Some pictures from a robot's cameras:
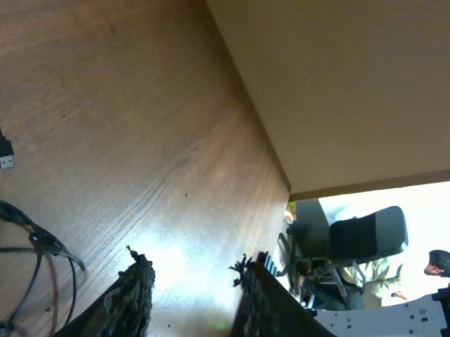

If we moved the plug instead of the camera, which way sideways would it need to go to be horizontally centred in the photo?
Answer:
Right
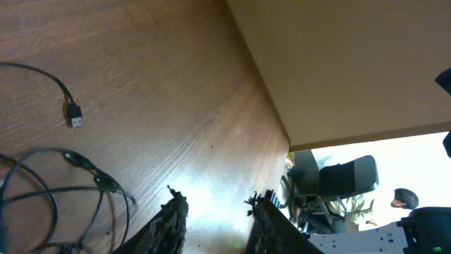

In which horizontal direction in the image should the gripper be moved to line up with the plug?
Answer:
Left
